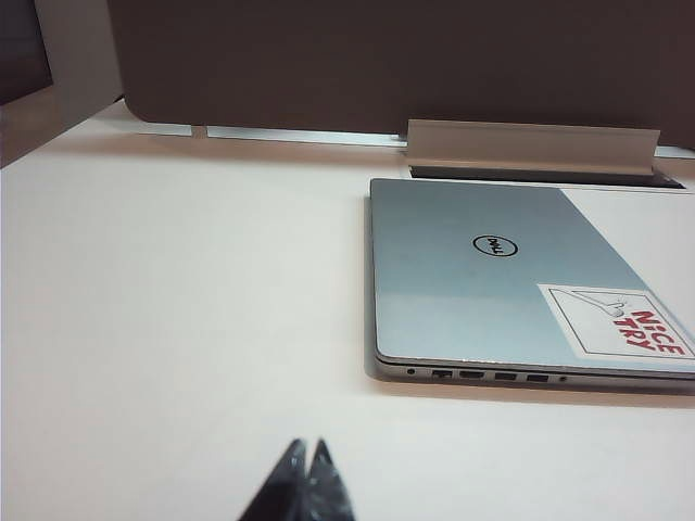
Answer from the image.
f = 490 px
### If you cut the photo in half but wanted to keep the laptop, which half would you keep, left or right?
right

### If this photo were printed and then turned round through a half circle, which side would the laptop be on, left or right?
left

